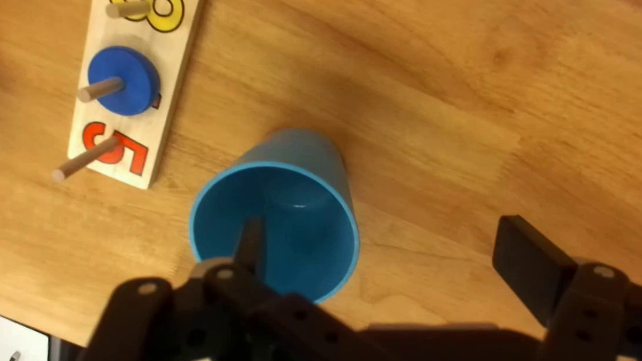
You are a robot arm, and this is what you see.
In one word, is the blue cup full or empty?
Empty

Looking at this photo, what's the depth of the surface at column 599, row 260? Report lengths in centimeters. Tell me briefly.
About 27.2 cm.

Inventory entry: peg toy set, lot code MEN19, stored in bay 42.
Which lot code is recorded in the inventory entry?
Lot code MEN19

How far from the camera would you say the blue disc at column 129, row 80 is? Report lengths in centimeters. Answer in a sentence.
That's 23.4 cm.

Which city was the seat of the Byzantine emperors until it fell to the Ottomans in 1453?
The city was Constantinople, which is now called Istanbul.

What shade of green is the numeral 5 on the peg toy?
The numeral 5 is red, not green.

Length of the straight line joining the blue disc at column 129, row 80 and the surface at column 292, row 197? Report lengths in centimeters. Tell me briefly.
Around 11.7 cm.

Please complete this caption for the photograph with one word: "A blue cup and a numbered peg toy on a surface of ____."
Wood

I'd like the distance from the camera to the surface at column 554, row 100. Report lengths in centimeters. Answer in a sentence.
I'd estimate 23.7 cm.

